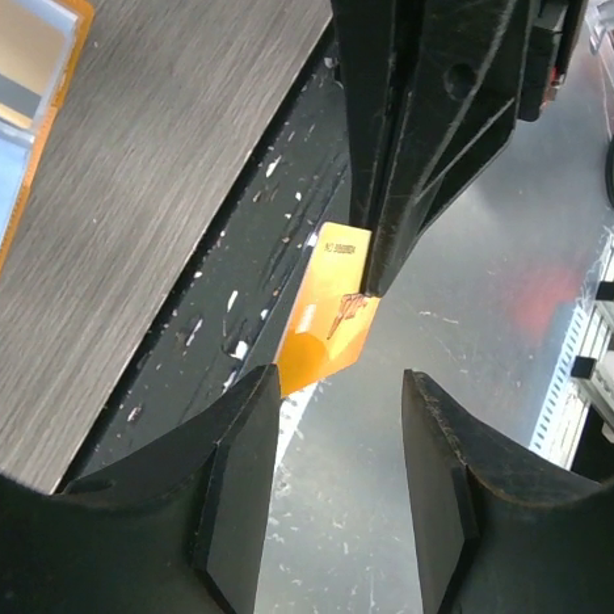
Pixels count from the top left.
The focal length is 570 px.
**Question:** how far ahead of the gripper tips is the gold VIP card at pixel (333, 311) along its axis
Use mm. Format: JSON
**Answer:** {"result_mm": 31}

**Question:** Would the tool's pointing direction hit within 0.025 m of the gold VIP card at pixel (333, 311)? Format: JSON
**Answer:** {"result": true}

